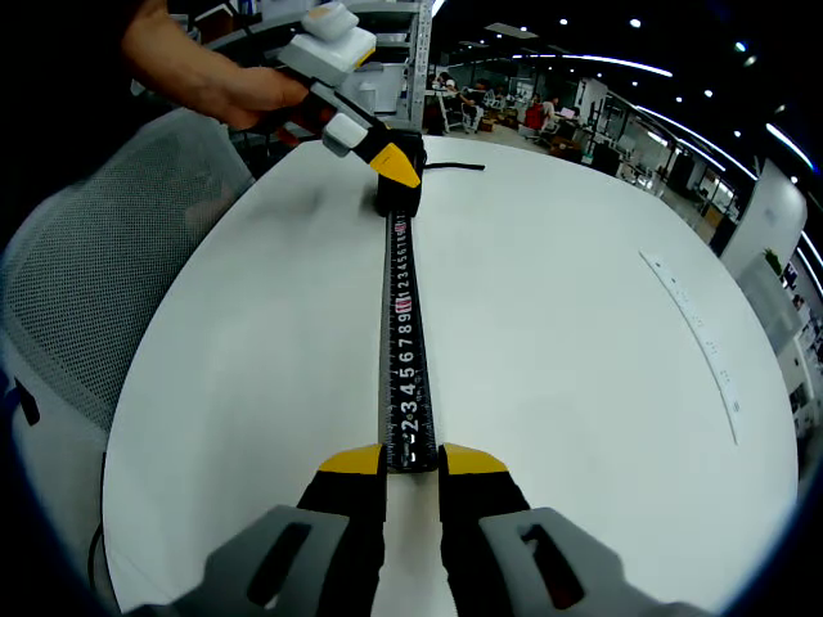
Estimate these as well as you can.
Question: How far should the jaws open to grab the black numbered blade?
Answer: 2.3 centimetres

